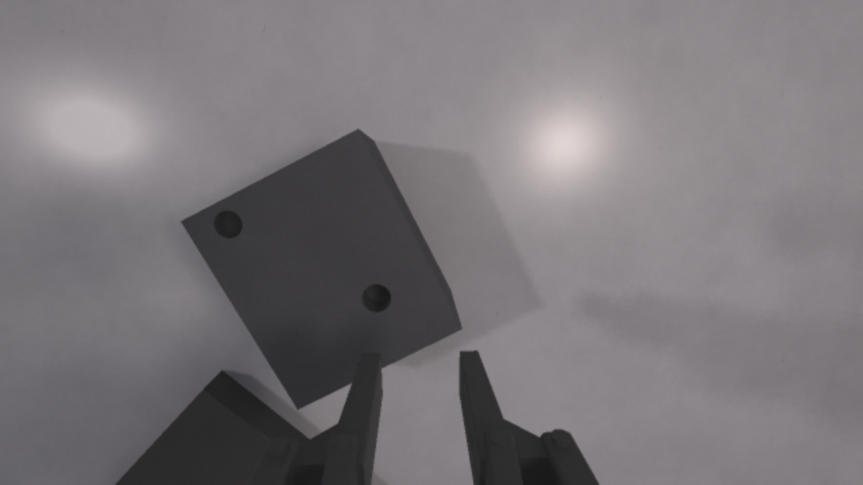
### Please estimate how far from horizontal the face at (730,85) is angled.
approx. 0°

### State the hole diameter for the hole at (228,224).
approx. 1.4 cm

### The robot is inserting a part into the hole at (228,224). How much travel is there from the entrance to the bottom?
approx. 1.1 cm

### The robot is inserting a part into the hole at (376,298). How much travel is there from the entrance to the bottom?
approx. 1.8 cm

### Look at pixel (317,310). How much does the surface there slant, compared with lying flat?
approx. 0°

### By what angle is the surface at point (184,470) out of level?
approx. 0°

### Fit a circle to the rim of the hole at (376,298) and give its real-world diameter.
approx. 1.5 cm

